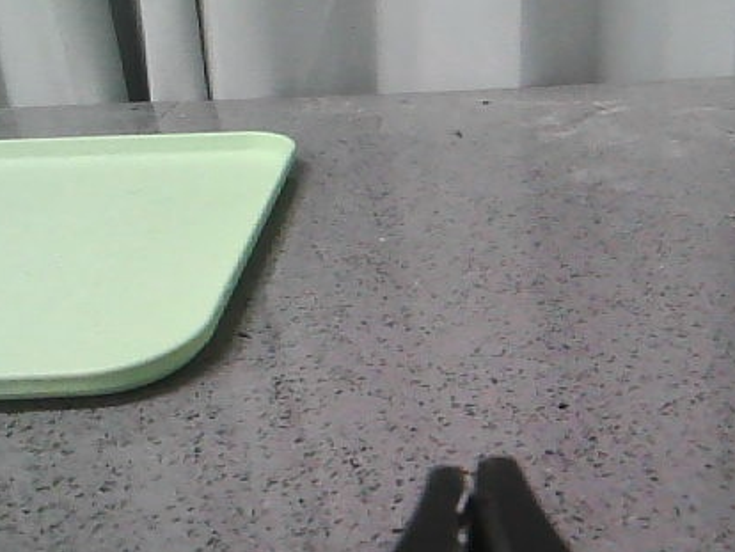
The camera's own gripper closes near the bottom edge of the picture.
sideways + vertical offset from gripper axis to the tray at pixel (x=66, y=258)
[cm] Left: 18.3 centimeters / down: 5.2 centimeters
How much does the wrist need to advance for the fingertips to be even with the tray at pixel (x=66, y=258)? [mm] Approximately 270 millimeters
